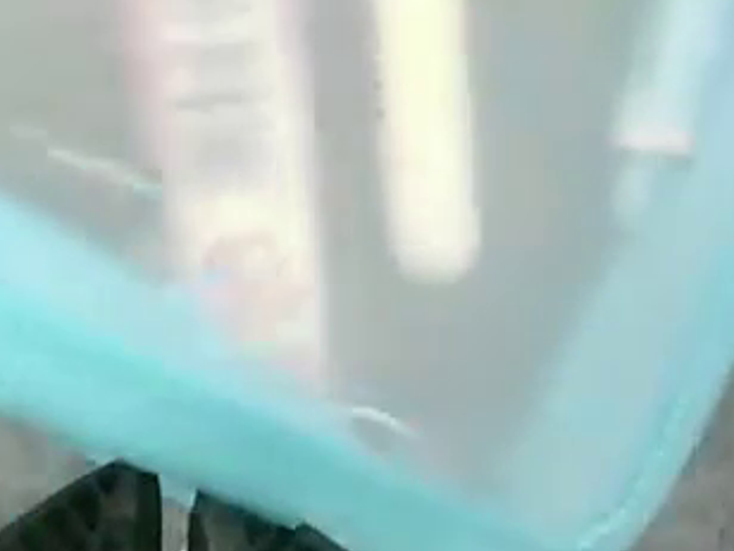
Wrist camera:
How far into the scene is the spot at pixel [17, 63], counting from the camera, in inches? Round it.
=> Maybe 7 inches.
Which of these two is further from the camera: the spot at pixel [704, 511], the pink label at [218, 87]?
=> The spot at pixel [704, 511] is further away.
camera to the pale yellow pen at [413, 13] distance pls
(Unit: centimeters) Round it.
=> About 18 centimeters from the camera.
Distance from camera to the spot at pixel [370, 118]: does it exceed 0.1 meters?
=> yes
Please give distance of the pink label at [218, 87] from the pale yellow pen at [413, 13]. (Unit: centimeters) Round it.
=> Best guess: 3 centimeters.
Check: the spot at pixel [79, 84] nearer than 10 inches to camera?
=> yes
